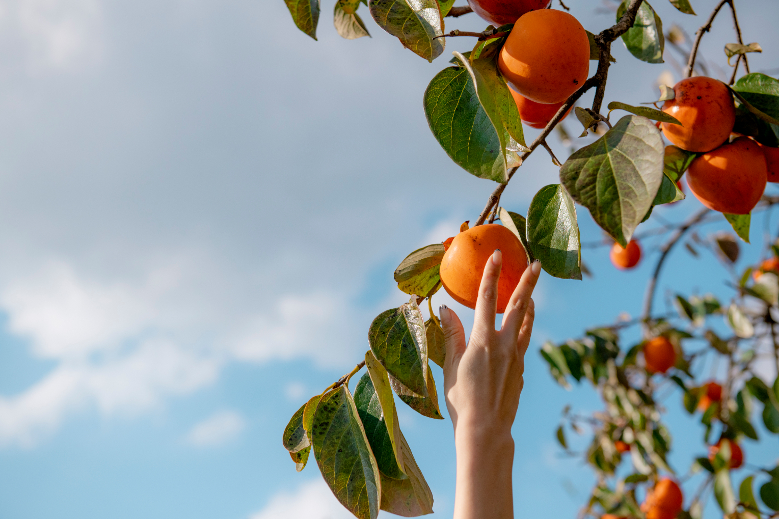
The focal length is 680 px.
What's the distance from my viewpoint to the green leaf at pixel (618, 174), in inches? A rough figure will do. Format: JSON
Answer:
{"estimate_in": 20}
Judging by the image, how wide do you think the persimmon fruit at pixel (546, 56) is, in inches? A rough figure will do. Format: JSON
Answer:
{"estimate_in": 3}
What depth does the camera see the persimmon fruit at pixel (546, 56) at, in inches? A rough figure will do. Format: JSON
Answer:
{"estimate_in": 22}
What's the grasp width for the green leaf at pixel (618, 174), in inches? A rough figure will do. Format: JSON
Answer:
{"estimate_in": 3}
